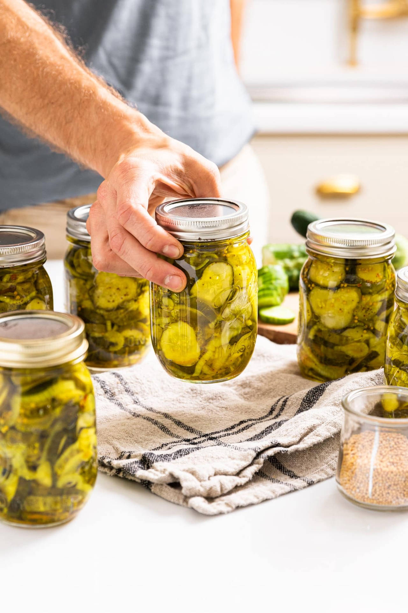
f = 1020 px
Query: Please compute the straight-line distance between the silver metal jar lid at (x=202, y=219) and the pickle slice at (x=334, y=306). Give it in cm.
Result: 16.5 cm
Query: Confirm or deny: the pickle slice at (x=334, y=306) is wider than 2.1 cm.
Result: yes
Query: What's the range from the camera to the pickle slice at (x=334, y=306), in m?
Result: 0.889 m
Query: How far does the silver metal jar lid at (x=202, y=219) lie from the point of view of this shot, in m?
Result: 0.792 m
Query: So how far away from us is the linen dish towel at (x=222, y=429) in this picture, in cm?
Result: 84.8 cm
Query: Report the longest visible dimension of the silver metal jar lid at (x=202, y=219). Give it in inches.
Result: 2.9 in
